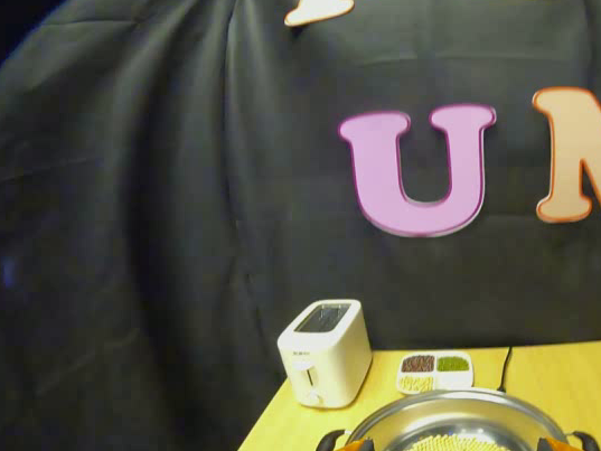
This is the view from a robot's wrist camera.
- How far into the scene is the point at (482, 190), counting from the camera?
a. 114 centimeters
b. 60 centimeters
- b
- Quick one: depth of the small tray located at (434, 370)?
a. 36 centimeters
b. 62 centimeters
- b
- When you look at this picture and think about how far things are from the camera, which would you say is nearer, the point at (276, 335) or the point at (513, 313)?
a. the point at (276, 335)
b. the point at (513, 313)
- b
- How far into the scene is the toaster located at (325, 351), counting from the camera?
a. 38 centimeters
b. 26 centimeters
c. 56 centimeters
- c
